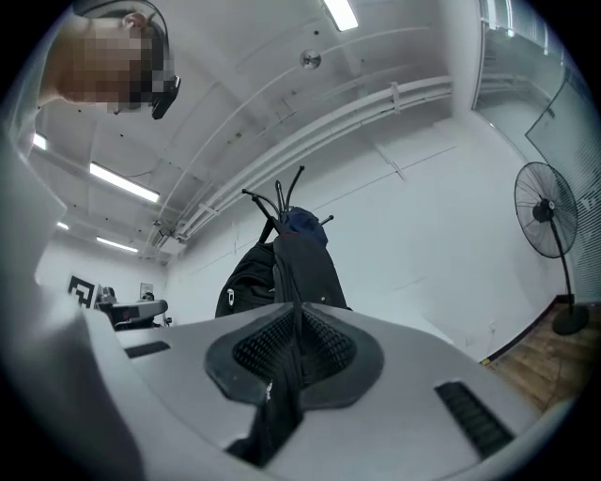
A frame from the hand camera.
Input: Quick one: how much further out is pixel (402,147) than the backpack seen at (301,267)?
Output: ~1.05 m
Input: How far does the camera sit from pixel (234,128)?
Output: ~1.85 m
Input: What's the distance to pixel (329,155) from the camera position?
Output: ~1.81 m
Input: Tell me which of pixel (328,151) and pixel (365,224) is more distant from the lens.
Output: Pixel (328,151)
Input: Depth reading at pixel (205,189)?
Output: ~2.12 m
